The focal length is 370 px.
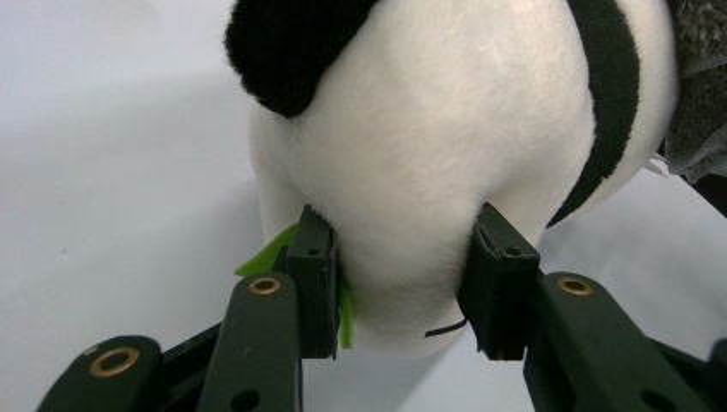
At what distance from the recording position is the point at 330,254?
79mm

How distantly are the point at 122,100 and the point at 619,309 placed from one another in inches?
8.23

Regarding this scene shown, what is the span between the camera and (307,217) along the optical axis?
3.58 inches

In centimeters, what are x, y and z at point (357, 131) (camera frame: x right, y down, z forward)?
(-0.2, -1.9, 9.3)

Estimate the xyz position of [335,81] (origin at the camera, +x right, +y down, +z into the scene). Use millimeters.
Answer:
(-7, -31, 91)

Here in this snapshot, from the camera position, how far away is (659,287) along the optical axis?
30.0 centimetres

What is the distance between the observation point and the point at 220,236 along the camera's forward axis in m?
0.17

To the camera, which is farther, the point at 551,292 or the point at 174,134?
the point at 174,134

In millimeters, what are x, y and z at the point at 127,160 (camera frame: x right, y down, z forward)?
(-105, -20, 164)

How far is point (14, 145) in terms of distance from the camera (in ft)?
0.48

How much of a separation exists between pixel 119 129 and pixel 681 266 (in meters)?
0.44

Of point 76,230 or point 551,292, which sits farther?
point 76,230

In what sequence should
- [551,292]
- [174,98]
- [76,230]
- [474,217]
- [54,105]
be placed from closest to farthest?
[551,292]
[474,217]
[76,230]
[54,105]
[174,98]

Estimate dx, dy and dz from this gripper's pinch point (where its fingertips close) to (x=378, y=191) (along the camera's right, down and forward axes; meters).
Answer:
(-0.006, -0.011, -0.019)

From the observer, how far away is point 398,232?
85 mm

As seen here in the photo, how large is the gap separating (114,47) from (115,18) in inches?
0.95

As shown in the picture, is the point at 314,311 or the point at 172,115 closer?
the point at 314,311

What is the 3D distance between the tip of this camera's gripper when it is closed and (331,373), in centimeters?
7.7

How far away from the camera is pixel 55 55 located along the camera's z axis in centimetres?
17.6

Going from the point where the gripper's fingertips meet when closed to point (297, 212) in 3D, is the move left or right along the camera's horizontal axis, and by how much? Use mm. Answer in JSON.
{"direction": "left", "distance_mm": 29}

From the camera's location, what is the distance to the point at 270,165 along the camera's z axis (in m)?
0.10

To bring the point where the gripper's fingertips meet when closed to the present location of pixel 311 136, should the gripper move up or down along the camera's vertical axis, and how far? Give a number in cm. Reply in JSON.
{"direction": "up", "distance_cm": 2.6}

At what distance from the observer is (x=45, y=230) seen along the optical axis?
0.14 m

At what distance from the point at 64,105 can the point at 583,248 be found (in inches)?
13.10

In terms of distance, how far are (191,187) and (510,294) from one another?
148 millimetres

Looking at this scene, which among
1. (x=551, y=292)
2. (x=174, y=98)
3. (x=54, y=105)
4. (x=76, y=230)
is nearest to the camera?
(x=551, y=292)

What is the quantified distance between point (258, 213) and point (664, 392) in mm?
160
